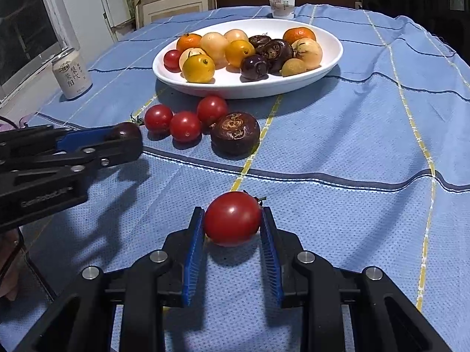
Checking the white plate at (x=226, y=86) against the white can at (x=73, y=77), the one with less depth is the white plate.
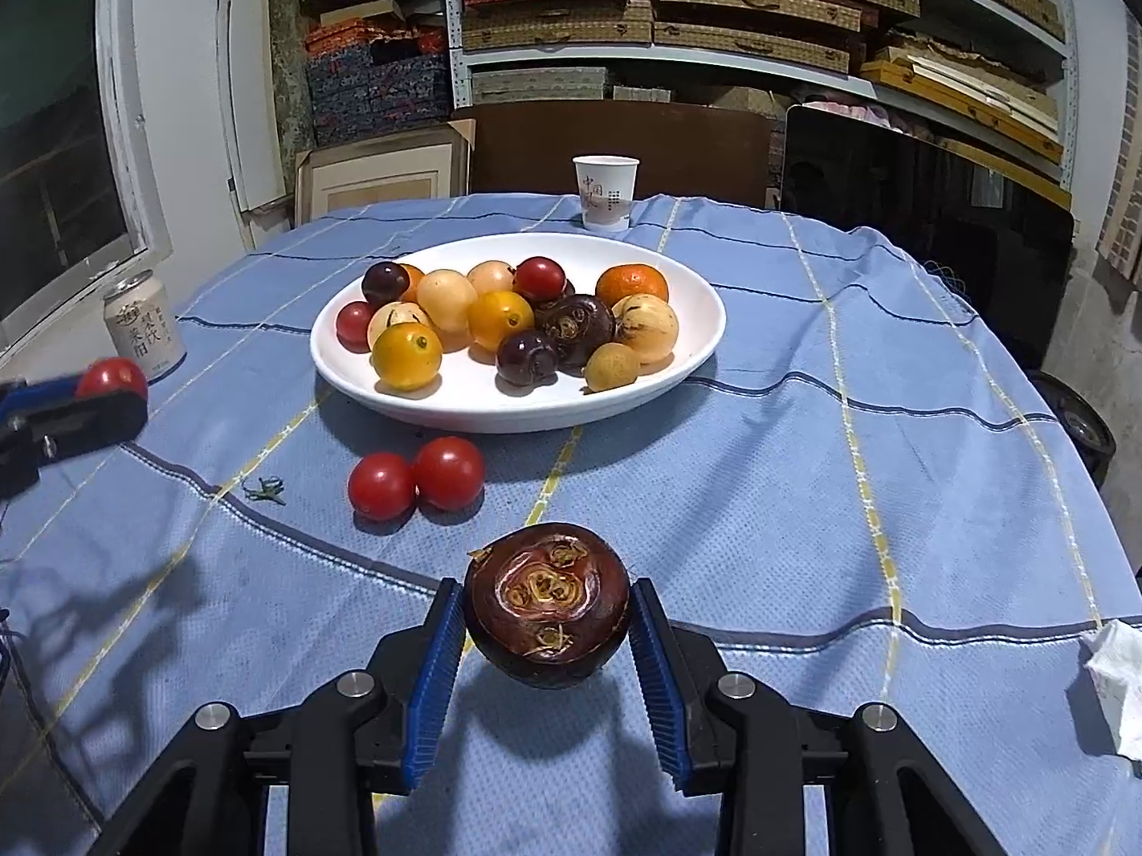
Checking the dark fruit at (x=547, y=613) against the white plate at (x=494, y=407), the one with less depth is the dark fruit.
